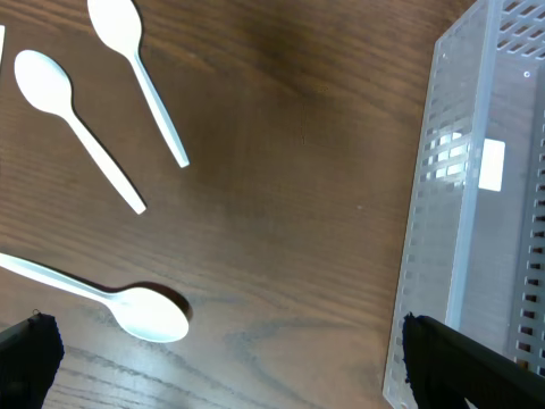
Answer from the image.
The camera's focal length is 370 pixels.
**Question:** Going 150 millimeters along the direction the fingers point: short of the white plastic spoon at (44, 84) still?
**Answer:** yes

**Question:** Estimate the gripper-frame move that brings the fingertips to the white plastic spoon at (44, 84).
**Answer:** 149 millimeters left, then 29 millimeters up, then 241 millimeters forward

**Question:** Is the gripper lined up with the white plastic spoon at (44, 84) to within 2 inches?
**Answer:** no

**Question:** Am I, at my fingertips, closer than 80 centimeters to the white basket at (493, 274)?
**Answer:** yes

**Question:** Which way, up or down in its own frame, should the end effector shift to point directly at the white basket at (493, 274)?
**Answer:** down

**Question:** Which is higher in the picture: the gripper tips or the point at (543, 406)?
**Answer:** the gripper tips

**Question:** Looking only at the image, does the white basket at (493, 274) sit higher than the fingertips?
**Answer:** yes

